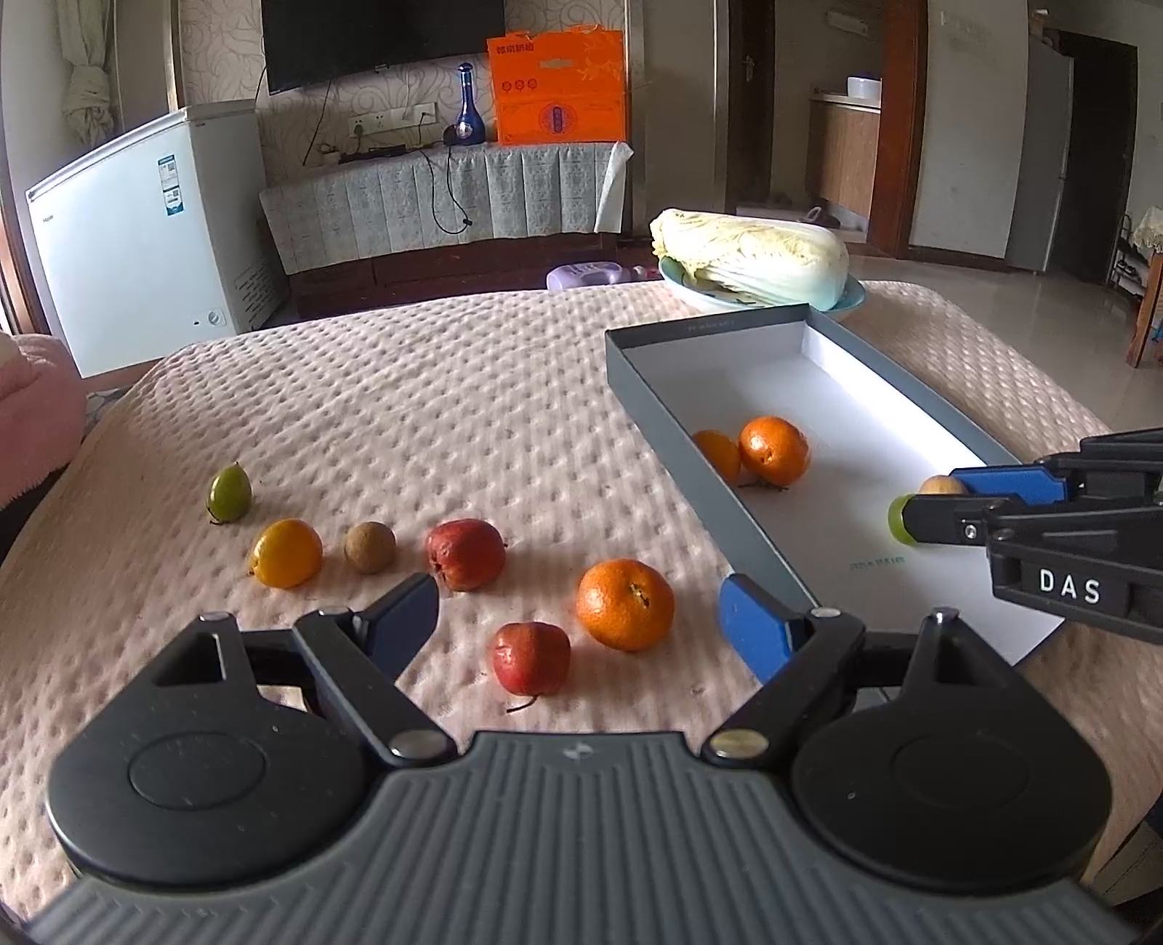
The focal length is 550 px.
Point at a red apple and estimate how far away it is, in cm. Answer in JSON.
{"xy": [466, 549], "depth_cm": 22.8}
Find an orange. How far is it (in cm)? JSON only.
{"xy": [624, 605], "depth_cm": 20.1}
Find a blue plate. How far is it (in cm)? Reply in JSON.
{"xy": [700, 296], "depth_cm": 43.3}
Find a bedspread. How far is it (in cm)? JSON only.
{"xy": [413, 418], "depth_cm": 35.9}
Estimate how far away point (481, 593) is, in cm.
24.1
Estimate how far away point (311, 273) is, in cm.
165.2
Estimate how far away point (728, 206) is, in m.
2.06
